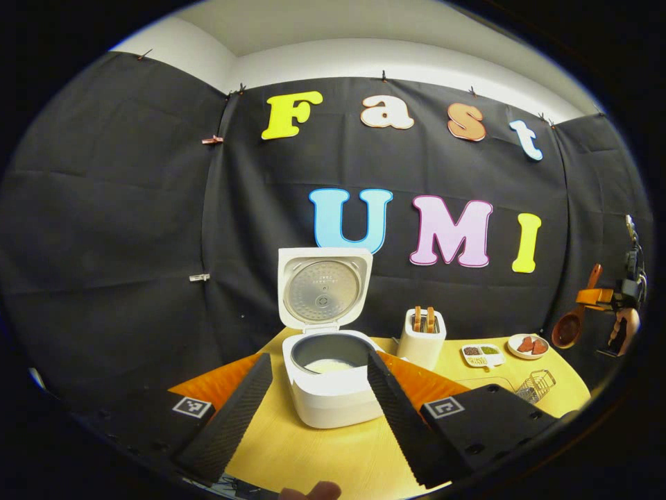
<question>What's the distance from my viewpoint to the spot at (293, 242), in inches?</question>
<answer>35.8 inches from the camera.</answer>
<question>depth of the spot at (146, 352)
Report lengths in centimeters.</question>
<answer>The depth is 52.1 centimeters.</answer>
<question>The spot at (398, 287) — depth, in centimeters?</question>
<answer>Approximately 84.3 centimeters.</answer>
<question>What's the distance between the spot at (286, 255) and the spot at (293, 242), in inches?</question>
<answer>About 16.9 inches apart.</answer>
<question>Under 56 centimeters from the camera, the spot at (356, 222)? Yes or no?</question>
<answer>no</answer>
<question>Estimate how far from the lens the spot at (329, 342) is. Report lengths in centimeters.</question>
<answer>Around 54.3 centimeters.</answer>
